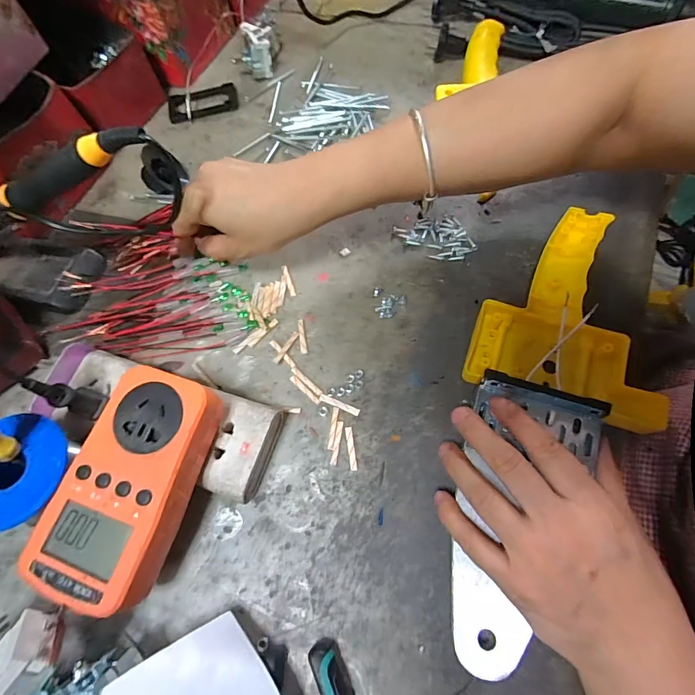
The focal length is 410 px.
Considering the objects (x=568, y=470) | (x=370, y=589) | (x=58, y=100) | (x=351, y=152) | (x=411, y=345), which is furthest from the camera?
(x=58, y=100)

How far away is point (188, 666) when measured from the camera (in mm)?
213

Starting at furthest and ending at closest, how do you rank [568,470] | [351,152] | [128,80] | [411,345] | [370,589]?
1. [128,80]
2. [411,345]
3. [351,152]
4. [370,589]
5. [568,470]

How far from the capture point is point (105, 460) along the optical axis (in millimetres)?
237

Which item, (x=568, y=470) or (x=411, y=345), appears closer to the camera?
(x=568, y=470)

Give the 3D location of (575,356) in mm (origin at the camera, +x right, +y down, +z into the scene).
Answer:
(163, 6, 296)

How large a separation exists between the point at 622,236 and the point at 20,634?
0.472 m

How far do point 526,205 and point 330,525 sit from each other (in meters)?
0.316

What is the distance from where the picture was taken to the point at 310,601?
0.829 feet

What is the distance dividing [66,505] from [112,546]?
1.48 inches

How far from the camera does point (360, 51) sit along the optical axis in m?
0.493

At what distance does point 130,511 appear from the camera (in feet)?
0.739

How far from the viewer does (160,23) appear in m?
0.425

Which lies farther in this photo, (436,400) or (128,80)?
(128,80)

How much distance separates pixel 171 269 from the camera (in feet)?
1.189

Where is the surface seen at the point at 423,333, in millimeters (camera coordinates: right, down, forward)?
(60, -11, 324)

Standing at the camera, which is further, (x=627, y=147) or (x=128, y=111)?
(x=128, y=111)

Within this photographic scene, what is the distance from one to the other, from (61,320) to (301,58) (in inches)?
15.58

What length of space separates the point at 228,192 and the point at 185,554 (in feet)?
0.795

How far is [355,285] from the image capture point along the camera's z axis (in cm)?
34.9

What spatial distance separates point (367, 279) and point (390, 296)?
28 millimetres

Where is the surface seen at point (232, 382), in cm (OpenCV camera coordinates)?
(-8.9, 2.7, 32.0)

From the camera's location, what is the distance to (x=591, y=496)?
21.5cm
